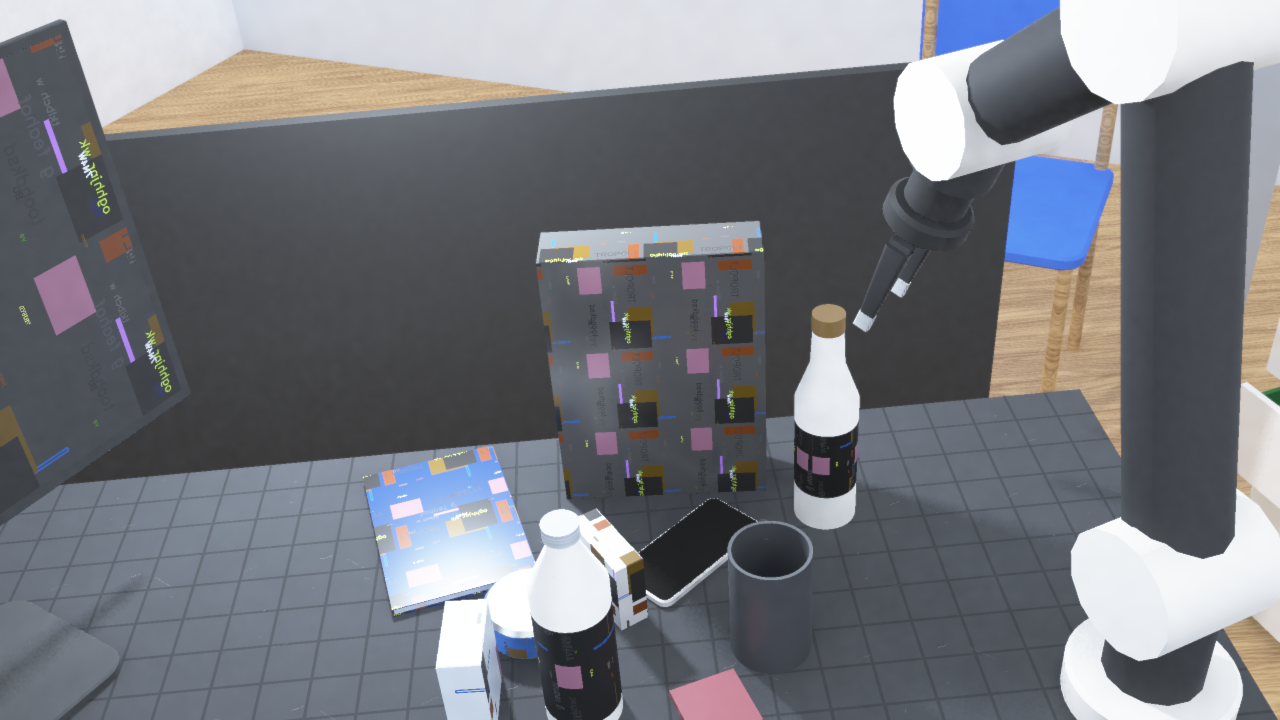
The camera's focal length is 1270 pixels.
Could you estimate how far the spot at pixel <505, 69> is from the camera in feet? Roughly is fine. -> ~15 feet
How far is the spot at pixel <1268, 508> from the mug at <770, 603> in feet? Roughly is fine. -> ~5 feet
How far away from the viewer does the box at <618, 568> sit in feet? Roughly is fine. -> ~4 feet
Quick sanity check: the spot at pixel <1268, 508> more than 10 feet out from the camera? -> no
Camera distance of the book at <445, 529> in feet? Roughly is fine. -> ~4 feet
